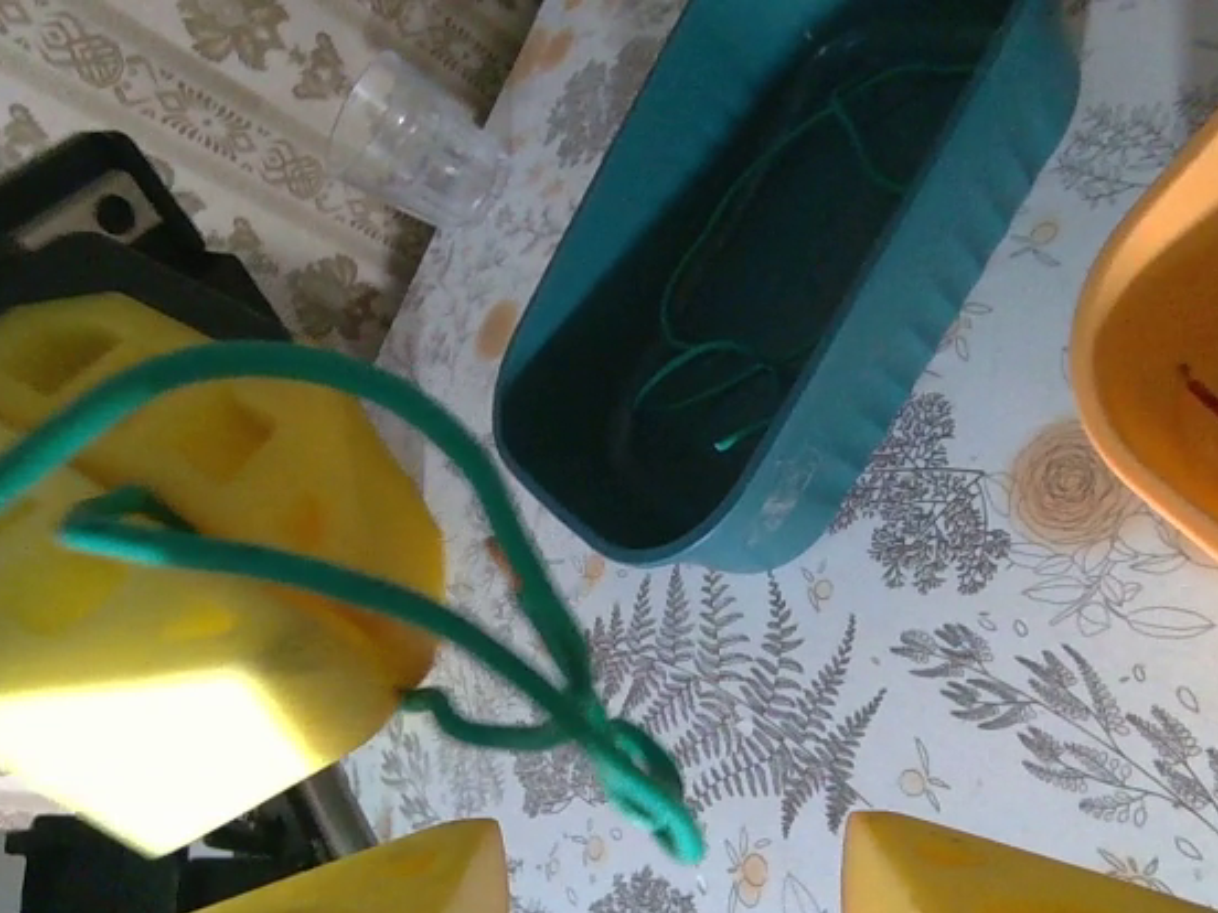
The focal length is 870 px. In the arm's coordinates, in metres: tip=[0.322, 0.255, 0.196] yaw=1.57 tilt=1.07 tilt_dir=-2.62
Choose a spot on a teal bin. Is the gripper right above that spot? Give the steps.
Teal bin: at (923, 245)
Going straight down, the gripper lands at: (1152, 885)
Error right in the image ~ -0.007 m
Error up in the image ~ 0.174 m
Image right, in the arm's axes = (cos(yaw), sin(yaw)) = (cos(1.57), sin(1.57)) = (0.001, 1.000)
Image up, in the arm's axes = (-sin(yaw), cos(yaw)) = (-1.000, 0.001)
Move = error right * image right + error up * image up = -0.007 * (0.001, 1.000) + 0.174 * (-1.000, 0.001) = (-0.174, -0.007) m
Goal = tip + move = (0.322, 0.255) + (-0.174, -0.007) = (0.148, 0.248) m
Length of the move = sqrt((-0.174)**2 + (-0.007)**2) = 0.174 m
Lined up (within 0.02 m)? 0.174 >= 0.02, so no
